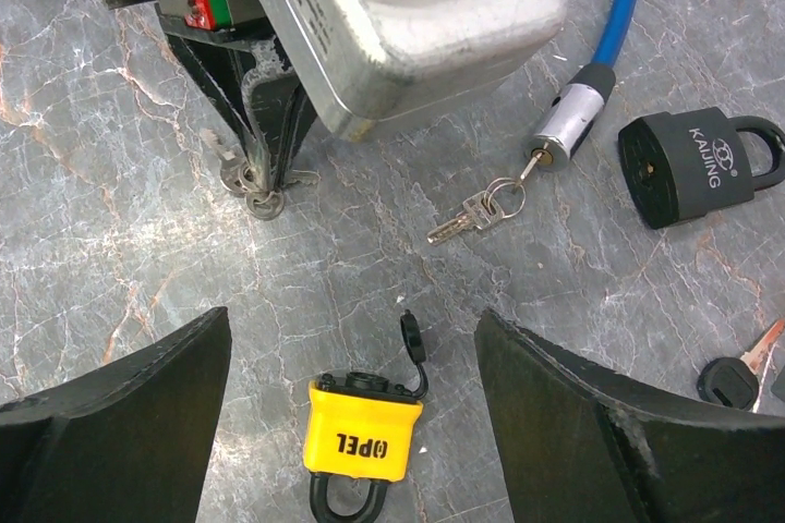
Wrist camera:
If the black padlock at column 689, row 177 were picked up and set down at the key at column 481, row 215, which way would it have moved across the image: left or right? left
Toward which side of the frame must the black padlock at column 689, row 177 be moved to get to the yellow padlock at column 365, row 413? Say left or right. left
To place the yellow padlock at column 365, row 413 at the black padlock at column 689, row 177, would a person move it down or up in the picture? up
